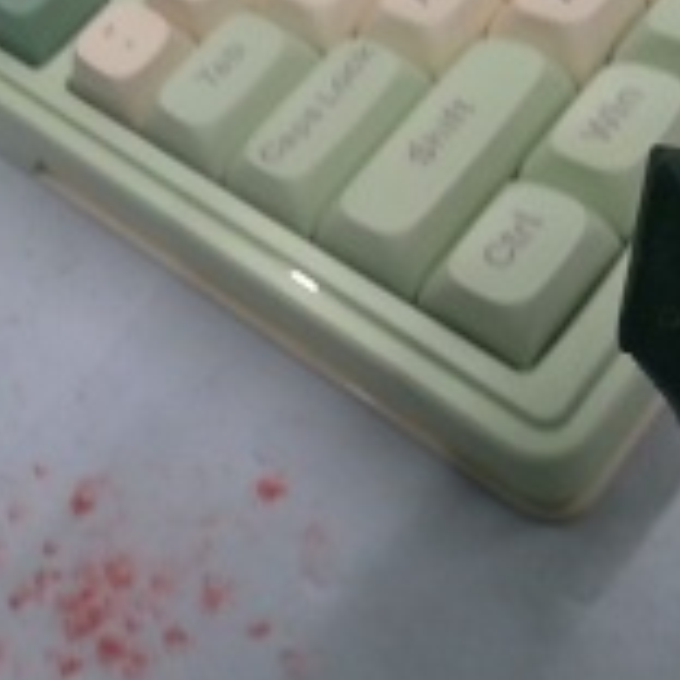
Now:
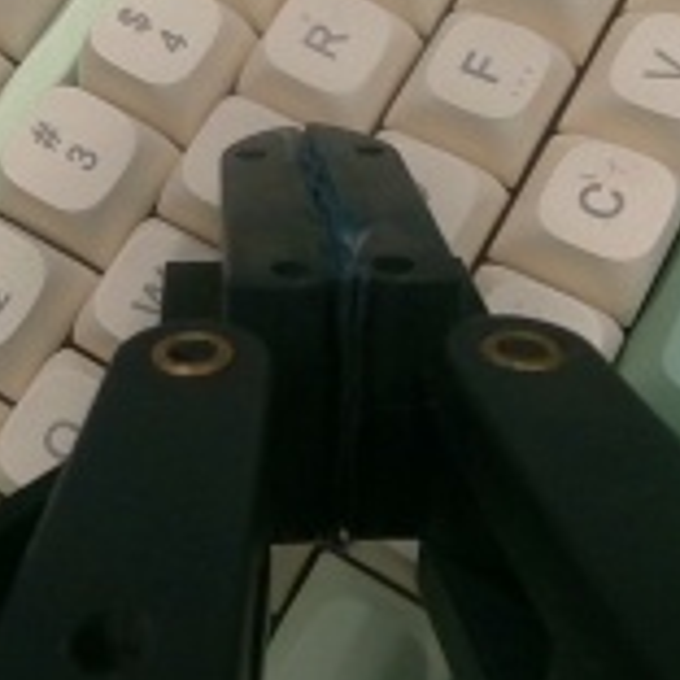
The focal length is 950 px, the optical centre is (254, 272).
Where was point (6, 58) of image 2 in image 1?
out of view
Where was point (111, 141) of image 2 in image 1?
out of view
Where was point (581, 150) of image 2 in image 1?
out of view
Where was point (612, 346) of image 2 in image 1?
out of view
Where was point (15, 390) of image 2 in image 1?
out of view
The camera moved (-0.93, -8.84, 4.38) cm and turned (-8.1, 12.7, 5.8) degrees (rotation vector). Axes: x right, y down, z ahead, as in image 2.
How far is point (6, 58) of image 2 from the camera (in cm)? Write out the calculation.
Match in image 1: out of view, so can't triangulate
Depth by eye ≈ 12.5 cm
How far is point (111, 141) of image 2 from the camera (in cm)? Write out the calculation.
Match in image 1: out of view, so can't triangulate
Depth by eye ≈ 11.2 cm
